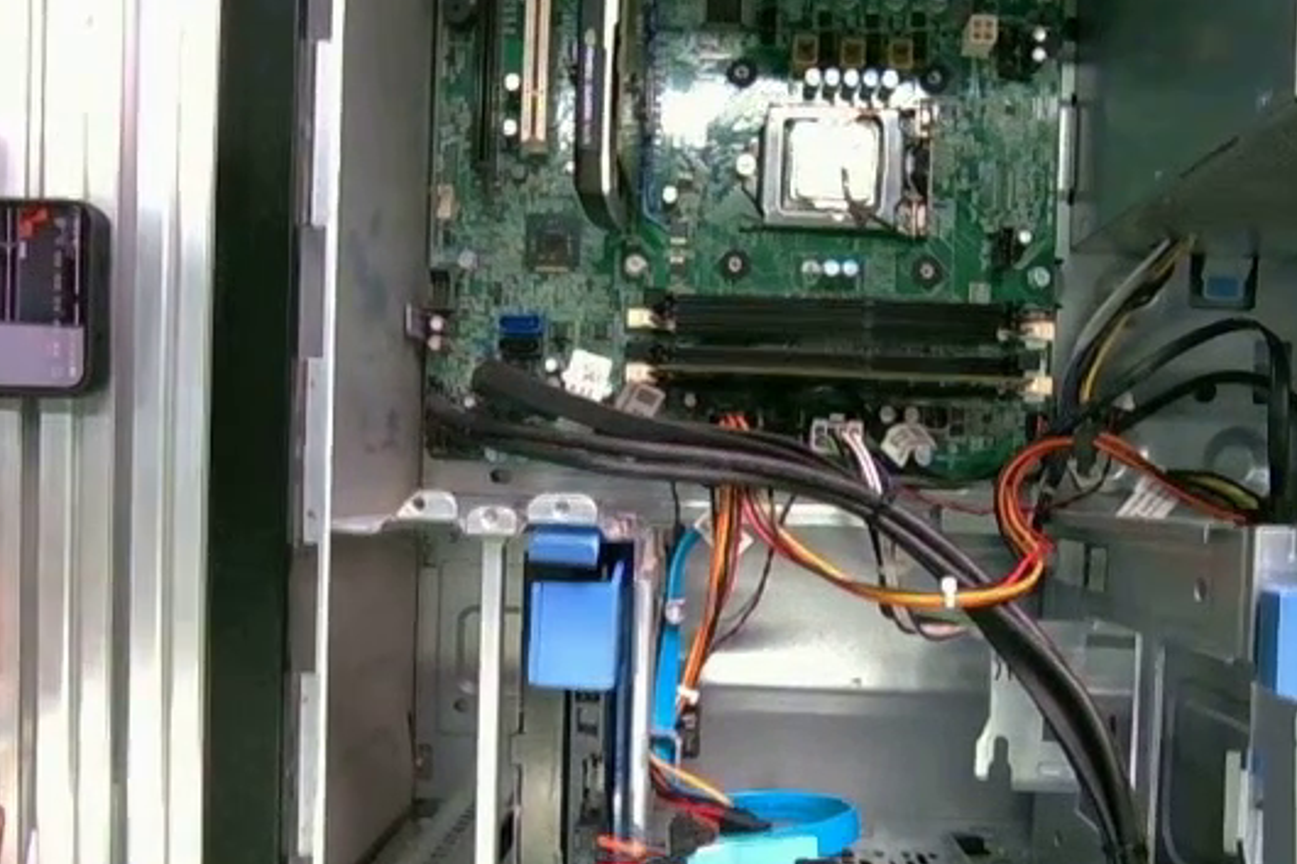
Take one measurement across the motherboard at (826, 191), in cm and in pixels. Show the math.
Physical span ≈ 24.4 cm
Edges: (434, 177), (1058, 200)
Span in pixels = √((1058 - 434)² + (200 - 177)²) = 624 px
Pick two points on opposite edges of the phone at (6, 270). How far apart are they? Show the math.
Physical span ≈ 7.7 cm
Edges: (6, 201), (6, 392)
Span in pixels = 392 - 201 = 191 px
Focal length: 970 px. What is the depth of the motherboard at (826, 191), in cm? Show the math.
Distance from the camera = focal length × physical span / span in pixels = 970 × 24.4 / 624 = 37.9 cm
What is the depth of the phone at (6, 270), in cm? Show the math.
Distance from the camera = focal length × physical span / span in pixels = 970 × 7.7 / 191 = 39.1 cm
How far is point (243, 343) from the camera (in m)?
0.225
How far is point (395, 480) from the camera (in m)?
0.357
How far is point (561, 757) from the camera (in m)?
0.248
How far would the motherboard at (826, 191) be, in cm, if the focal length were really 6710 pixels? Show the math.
Distance from the camera = focal length × physical span / span in pixels = 6710 × 24.4 / 624 = 262.4 cm
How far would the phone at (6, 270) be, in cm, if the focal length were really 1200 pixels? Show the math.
Distance from the camera = focal length × physical span / span in pixels = 1200 × 7.7 / 191 = 48.4 cm
